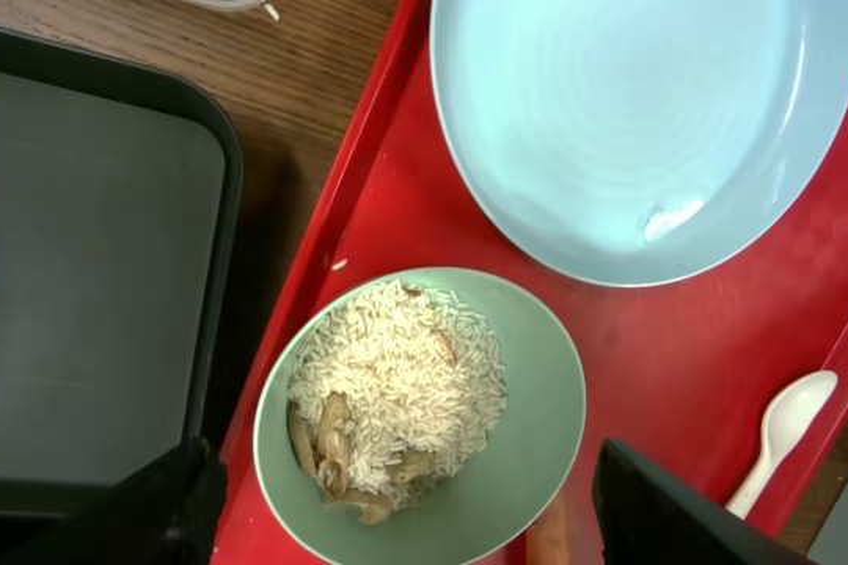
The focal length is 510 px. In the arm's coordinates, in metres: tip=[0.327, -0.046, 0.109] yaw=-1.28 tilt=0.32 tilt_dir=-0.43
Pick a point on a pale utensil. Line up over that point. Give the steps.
Pale utensil: at (793, 408)
Spot straight below the gripper: (347, 313)
Gap right in the picture ≈ 0.236 m
Gap up in the picture ≈ -0.066 m
Picture right, in the arm's axes = (cos(yaw), sin(yaw)) = (cos(-1.28), sin(-1.28)) = (0.287, -0.958)
Picture up, in the arm's axes = (-sin(yaw), cos(yaw)) = (0.958, 0.287)
Move = gap right × picture right + gap up × picture up = 0.236 × (0.287, -0.958) + (-0.066) × (0.958, 0.287) = (0.005, -0.245) m
New position = tip + move = (0.327, -0.046) + (0.005, -0.245) = (0.332, -0.291) m
Length of the move = √(0.005² + (-0.245)²) = 0.245 m
Already lined up (within 0.02 m)? 0.245 ≥ 0.02, so no
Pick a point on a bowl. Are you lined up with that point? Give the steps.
Bowl: at (644, 112)
Spot straight below the gripper: (347, 313)
Gap right in the picture ≈ 0.127 m
Gap up in the picture ≈ 0.079 m
Picture right, in the arm's axes = (cos(yaw), sin(yaw)) = (cos(-1.28), sin(-1.28)) = (0.287, -0.958)
Picture up, in the arm's axes = (-sin(yaw), cos(yaw)) = (0.958, 0.287)
Move = gap right × picture right + gap up × picture up = 0.127 × (0.287, -0.958) + 0.079 × (0.958, 0.287) = (0.112, -0.099) m
New position = tip + move = (0.327, -0.046) + (0.112, -0.099) = (0.439, -0.145) m
Length of the move = √(0.112² + (-0.099)²) = 0.149 m
Lined up (within 0.02 m)? 0.149 ≥ 0.02, so no
